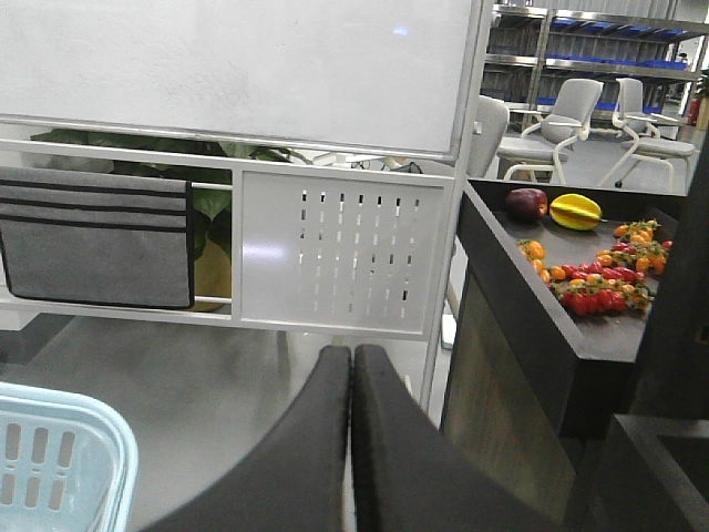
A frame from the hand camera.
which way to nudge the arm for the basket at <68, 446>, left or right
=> left
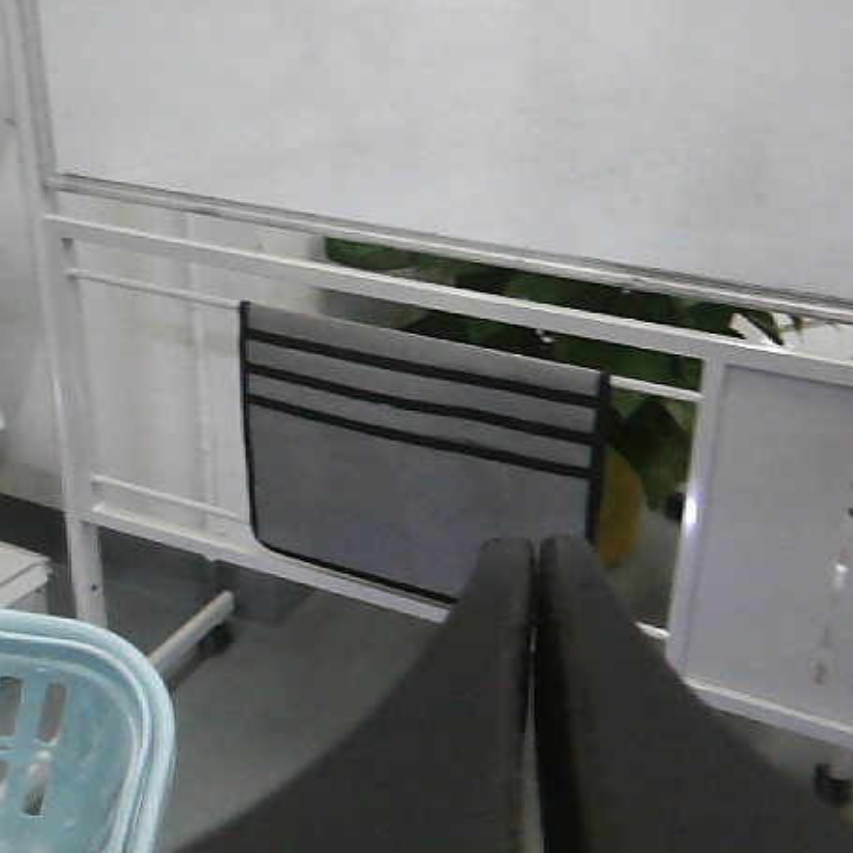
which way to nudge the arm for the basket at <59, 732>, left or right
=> left
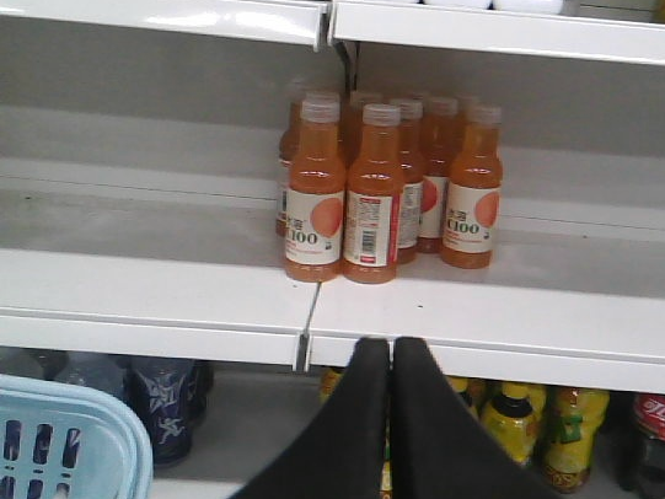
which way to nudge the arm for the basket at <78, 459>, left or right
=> left
